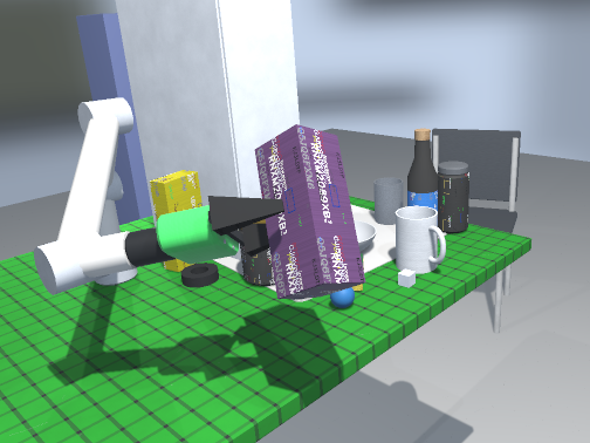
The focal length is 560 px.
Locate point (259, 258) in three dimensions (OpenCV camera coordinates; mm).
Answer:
(-59, 63, 963)

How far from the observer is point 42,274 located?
664mm

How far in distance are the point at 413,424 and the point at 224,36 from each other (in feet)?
5.07

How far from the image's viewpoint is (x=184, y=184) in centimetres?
105.5

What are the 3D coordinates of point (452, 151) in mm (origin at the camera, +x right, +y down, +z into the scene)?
(774, -341, 2661)

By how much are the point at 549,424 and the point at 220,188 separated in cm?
152.4

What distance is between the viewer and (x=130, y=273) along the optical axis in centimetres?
105.8

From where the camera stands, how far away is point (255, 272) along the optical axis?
0.97 meters

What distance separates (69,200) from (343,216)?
1.161 ft

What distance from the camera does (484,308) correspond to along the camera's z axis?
2668 millimetres

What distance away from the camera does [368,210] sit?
132.4cm

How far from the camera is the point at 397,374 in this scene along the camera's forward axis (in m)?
2.25

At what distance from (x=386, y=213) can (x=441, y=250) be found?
0.29 metres

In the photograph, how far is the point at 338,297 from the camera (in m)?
0.87

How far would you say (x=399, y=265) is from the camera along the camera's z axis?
999 millimetres

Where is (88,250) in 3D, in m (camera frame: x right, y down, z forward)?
(-0.228, 0.032, 0.649)

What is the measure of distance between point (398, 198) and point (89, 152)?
0.65 meters

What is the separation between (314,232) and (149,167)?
0.75 metres
